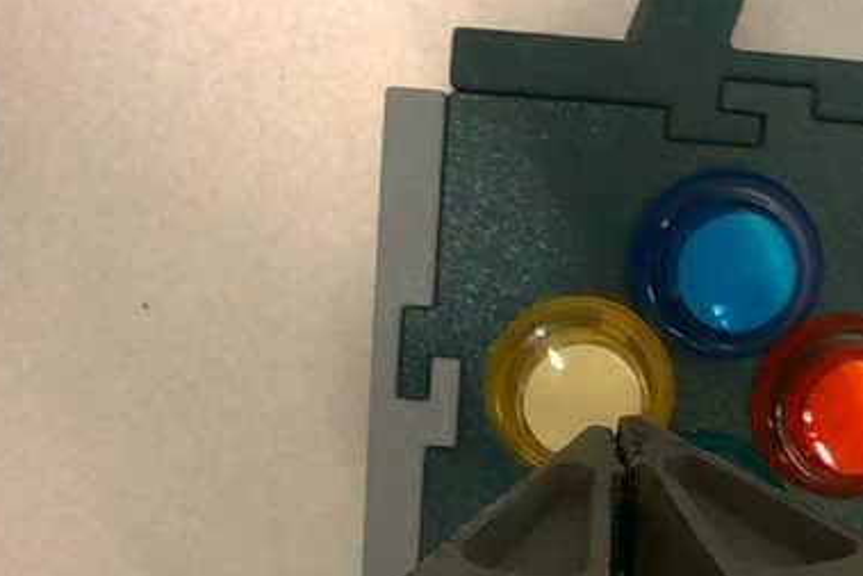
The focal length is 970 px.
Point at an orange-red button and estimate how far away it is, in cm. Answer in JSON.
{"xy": [848, 404], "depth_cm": 16.3}
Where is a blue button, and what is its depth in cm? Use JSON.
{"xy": [727, 262], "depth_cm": 16.0}
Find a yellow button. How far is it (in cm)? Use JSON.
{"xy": [581, 379], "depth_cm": 16.2}
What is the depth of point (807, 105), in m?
0.164
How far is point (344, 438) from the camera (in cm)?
25.9
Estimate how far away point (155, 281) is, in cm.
25.2
